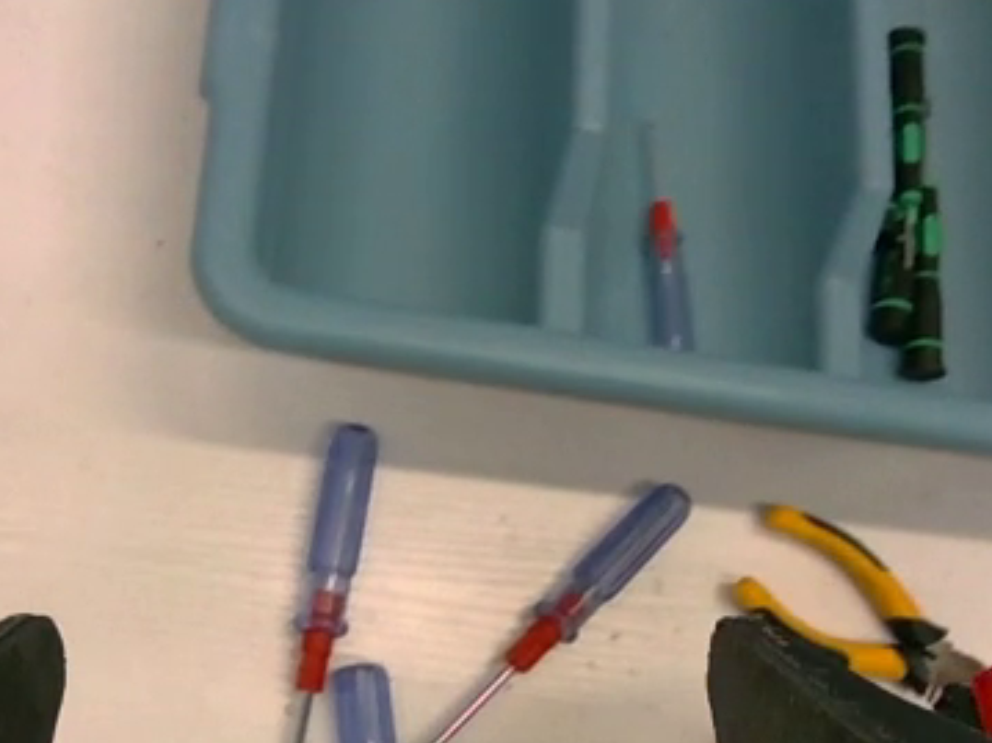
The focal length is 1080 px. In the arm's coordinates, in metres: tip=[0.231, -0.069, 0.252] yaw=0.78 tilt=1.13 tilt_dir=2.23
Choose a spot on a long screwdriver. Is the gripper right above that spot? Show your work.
Long screwdriver: at (346, 484)
Going straight down, the gripper lands at: (239, 722)
Error right in the picture: about 0.036 m
Error up in the picture: about 0.088 m
Picture right, in the arm's axes = (cos(yaw), sin(yaw)) = (cos(0.78), sin(0.78)) = (0.711, 0.703)
Picture up, in the arm's axes = (-sin(yaw), cos(yaw)) = (-0.703, 0.711)
Move = error right * picture right + error up * picture up = 0.036 * (0.711, 0.703) + 0.088 * (-0.703, 0.711) = (-0.036, 0.088) m
Goal = tip + move = (0.231, -0.069) + (-0.036, 0.088) = (0.195, 0.019) m
Distance to move = sqrt((-0.036)^2 + 0.088^2) = 0.095 m
Lined up (within 0.02 m)? 0.095 >= 0.02, so no
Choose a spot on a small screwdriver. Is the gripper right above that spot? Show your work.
Small screwdriver: at (647, 526)
Going straight down, the gripper lands at: (239, 722)
Error right in the picture: about 0.159 m
Error up in the picture: about 0.077 m
Picture right, in the arm's axes = (cos(yaw), sin(yaw)) = (cos(0.78), sin(0.78)) = (0.711, 0.703)
Picture up, in the arm's axes = (-sin(yaw), cos(yaw)) = (-0.703, 0.711)
Move = error right * picture right + error up * picture up = 0.159 * (0.711, 0.703) + 0.077 * (-0.703, 0.711) = (0.059, 0.167) m
Goal = tip + move = (0.231, -0.069) + (0.059, 0.167) = (0.290, 0.098) m
Distance to move = sqrt(0.059^2 + 0.167^2) = 0.177 m
Lined up (within 0.02 m)? 0.177 >= 0.02, so no
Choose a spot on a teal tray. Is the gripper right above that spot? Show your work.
Teal tray: at (451, 23)
Going straight down, the gripper lands at: (239, 722)
Error right in the picture: about 0.080 m
Error up in the picture: about 0.295 m
Picture right, in the arm's axes = (cos(yaw), sin(yaw)) = (cos(0.78), sin(0.78)) = (0.711, 0.703)
Picture up, in the arm's axes = (-sin(yaw), cos(yaw)) = (-0.703, 0.711)
Move = error right * picture right + error up * picture up = 0.080 * (0.711, 0.703) + 0.295 * (-0.703, 0.711) = (-0.151, 0.266) m
Goal = tip + move = (0.231, -0.069) + (-0.151, 0.266) = (0.080, 0.197) m
Distance to move = sqrt((-0.151)^2 + 0.266^2) = 0.306 m
Lined up (within 0.02 m)? 0.306 >= 0.02, so no
